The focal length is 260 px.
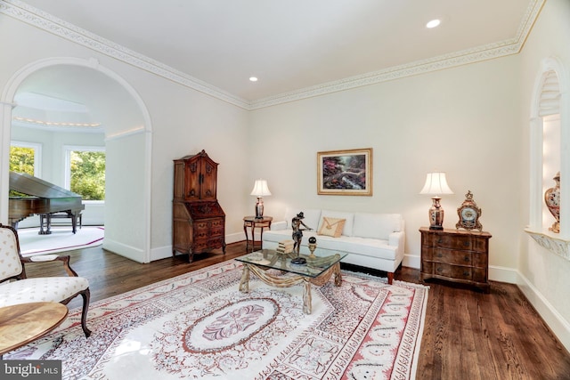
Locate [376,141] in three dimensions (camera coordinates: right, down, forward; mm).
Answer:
(1598, -858, 4527)

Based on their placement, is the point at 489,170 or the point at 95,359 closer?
the point at 95,359

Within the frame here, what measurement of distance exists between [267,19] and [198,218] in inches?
123

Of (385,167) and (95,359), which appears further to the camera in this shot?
(385,167)

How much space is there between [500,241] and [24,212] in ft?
26.9

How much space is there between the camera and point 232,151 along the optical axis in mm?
5781

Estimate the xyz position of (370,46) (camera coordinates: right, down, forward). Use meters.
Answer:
(1.23, -2.05, 3.70)

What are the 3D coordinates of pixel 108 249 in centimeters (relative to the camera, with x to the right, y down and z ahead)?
(-338, 114, 494)

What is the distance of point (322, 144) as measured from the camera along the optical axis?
16.8 feet

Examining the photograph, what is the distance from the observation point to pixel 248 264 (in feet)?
10.0

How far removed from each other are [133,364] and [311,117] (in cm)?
466

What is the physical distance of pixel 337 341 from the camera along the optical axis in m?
2.09

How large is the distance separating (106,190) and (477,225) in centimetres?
630

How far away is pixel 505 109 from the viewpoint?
3.57 metres

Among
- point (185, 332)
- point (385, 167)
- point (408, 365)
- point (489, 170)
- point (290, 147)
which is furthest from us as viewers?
point (290, 147)

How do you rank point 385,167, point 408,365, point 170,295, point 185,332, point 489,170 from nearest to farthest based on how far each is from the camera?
point 408,365
point 185,332
point 170,295
point 489,170
point 385,167

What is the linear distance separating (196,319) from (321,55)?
3874 mm

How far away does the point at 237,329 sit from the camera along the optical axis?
2.25 meters

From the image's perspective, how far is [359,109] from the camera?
4699mm

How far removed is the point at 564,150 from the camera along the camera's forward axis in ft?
6.85

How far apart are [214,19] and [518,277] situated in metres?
5.06

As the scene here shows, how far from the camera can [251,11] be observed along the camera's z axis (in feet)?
9.78

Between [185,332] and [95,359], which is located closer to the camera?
[95,359]
